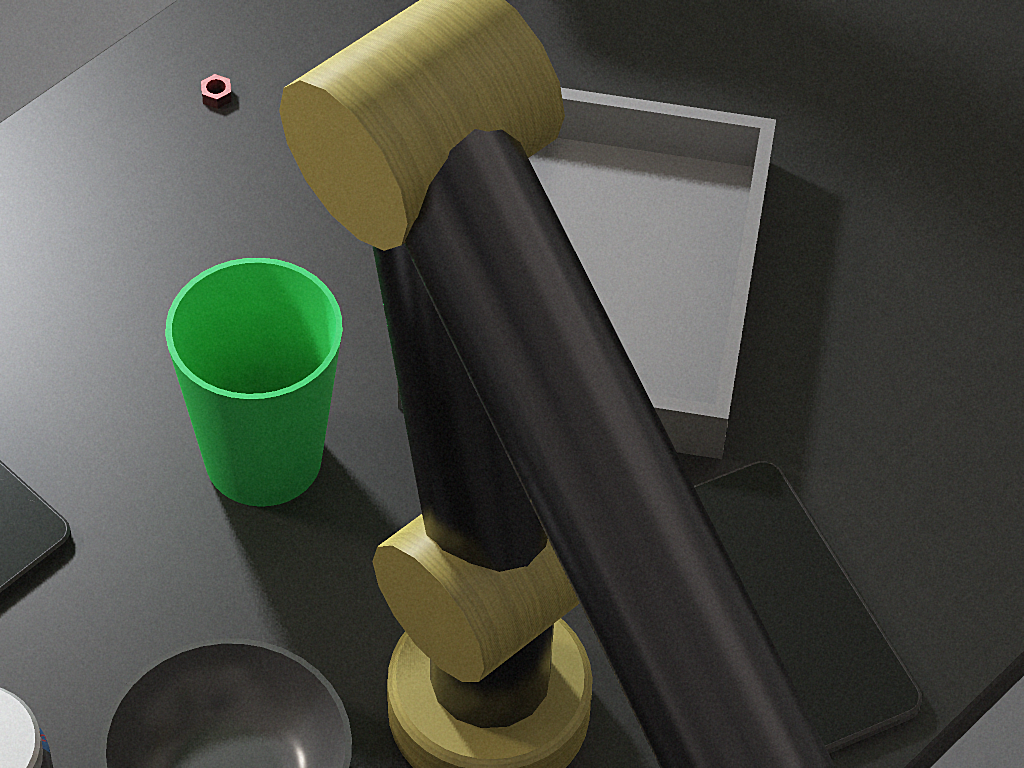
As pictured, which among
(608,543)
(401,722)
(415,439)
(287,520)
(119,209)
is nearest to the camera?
(608,543)

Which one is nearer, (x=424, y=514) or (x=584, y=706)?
(x=424, y=514)

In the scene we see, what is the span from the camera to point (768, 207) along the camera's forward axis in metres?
1.640

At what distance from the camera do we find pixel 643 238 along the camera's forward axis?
162.1 cm

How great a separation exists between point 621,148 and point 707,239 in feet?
0.254

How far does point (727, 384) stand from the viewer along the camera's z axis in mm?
1525

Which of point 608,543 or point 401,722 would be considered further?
point 401,722

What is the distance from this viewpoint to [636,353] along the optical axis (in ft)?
5.172

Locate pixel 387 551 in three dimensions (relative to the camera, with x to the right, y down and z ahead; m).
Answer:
(-0.055, 0.074, 1.322)

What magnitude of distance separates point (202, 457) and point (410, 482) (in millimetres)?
106

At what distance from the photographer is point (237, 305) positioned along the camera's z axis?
1487 millimetres

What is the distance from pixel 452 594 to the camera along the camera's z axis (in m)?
1.294

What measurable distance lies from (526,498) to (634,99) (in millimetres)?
412

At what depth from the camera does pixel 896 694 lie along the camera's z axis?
4.772 feet

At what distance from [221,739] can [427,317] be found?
33.0 cm

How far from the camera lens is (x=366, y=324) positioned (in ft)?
5.205

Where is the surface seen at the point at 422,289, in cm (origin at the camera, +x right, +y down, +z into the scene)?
(-3.5, -3.7, 118.1)
